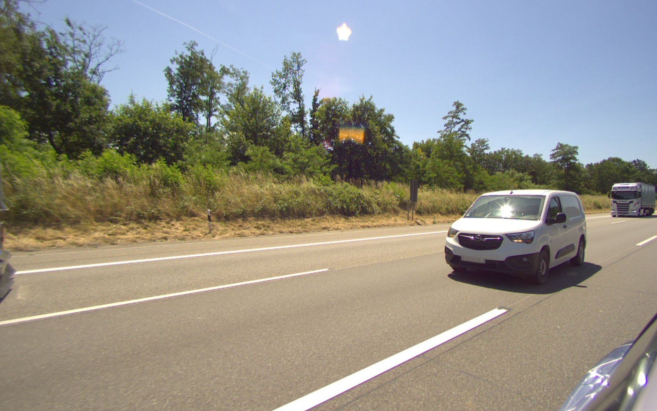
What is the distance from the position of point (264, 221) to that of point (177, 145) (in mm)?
14099

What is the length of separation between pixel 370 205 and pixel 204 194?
11.1 metres

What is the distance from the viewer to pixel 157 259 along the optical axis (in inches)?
342

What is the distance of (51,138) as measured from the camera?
22.5 meters

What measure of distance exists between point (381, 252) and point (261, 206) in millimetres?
9080

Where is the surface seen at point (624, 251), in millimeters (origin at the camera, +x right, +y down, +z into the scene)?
(9020, 1345, 10537)

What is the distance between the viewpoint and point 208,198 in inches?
655

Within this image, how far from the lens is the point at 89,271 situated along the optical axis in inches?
284

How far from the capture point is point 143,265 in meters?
7.92

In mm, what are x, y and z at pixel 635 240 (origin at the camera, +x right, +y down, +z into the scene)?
(12095, 1317, 13648)

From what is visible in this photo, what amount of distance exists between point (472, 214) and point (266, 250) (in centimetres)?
587

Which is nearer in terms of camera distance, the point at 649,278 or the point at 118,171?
the point at 649,278

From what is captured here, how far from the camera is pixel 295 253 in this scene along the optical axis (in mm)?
9826

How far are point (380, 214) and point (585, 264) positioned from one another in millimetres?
15071

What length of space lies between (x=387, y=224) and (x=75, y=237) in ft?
50.5

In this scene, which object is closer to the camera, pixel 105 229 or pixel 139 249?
pixel 139 249

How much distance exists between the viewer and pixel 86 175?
14.8 meters

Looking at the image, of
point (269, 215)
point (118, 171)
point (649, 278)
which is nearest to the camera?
point (649, 278)

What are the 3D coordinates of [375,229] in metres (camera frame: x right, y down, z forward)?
(2.57, 1.25, 18.71)

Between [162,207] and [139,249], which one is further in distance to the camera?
[162,207]

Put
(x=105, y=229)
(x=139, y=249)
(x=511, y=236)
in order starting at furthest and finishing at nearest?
(x=105, y=229)
(x=139, y=249)
(x=511, y=236)

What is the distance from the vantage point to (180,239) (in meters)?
13.0

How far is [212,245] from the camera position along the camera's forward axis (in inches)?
456
